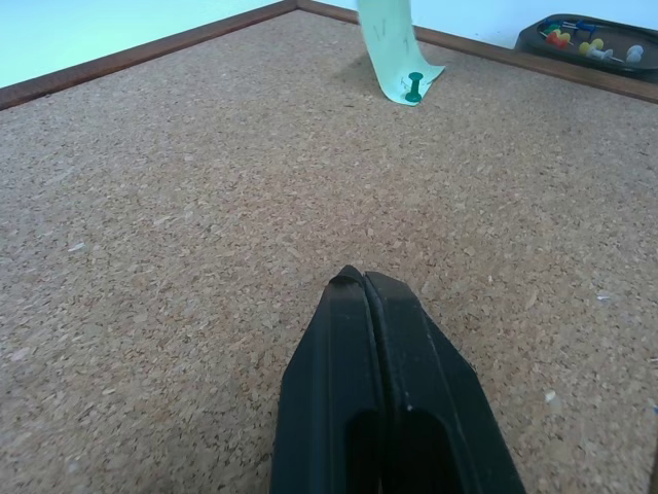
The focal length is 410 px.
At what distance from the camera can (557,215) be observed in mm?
138

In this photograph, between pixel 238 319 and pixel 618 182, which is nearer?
pixel 238 319

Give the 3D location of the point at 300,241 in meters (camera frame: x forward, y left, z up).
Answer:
(0.126, 0.009, 0.002)

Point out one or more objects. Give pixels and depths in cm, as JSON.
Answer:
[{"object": "green pushpin", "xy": [414, 86], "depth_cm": 19.5}]

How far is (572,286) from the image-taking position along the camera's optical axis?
116 millimetres

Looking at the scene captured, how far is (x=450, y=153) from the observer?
16.3cm

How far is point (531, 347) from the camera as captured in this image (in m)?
0.10

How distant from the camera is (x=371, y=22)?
0.19 m

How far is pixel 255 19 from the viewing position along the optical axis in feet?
0.90

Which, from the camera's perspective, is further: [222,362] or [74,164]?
[74,164]

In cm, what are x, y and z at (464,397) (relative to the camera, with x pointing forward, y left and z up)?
(6.3, -2.1, -2.3)

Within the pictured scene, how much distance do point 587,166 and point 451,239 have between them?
77mm

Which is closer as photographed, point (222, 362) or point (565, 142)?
point (222, 362)

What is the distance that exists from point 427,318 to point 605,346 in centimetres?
5.6

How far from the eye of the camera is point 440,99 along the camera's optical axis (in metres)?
0.20

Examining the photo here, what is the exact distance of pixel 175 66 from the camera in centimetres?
21.9

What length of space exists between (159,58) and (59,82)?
0.05 m

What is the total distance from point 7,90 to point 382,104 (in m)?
0.18
